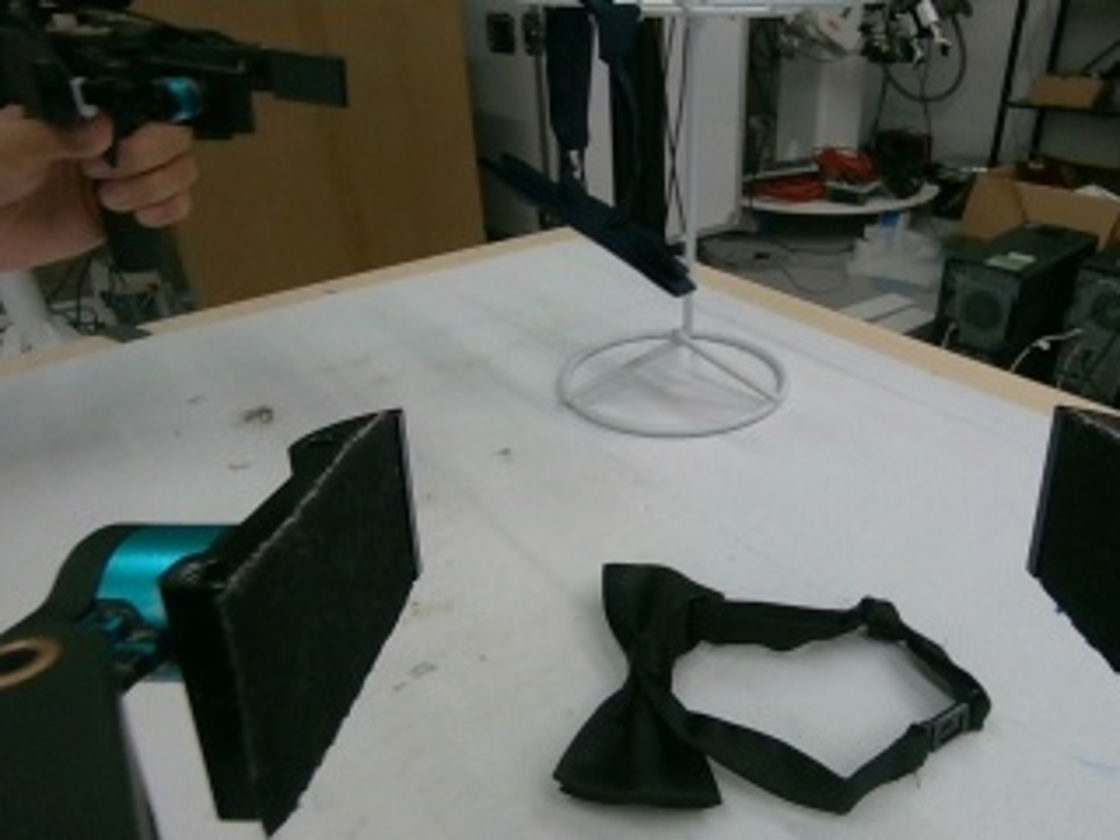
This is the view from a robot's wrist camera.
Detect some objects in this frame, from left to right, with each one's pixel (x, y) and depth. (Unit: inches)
1. cardboard box: [390, 176]; 80.5 in
2. black hanging strap: [554, 75]; 13.8 in
3. black bow tie: [638, 747]; 8.9 in
4. white wire stand: [673, 383]; 18.3 in
5. black computer tower: [1002, 302]; 60.0 in
6. cardboard box: [1051, 89]; 105.6 in

